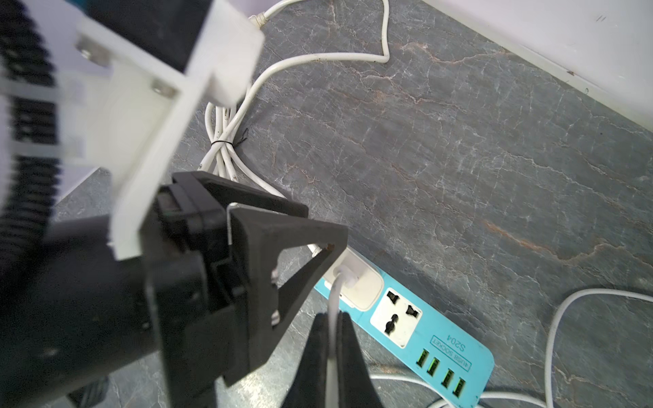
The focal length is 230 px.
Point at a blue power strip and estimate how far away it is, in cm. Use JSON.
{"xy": [445, 356], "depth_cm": 17.2}
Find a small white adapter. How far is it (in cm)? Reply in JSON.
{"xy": [361, 291], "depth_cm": 18.5}
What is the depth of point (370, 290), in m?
0.18
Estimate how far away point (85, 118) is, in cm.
6.5
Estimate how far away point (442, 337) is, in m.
0.18
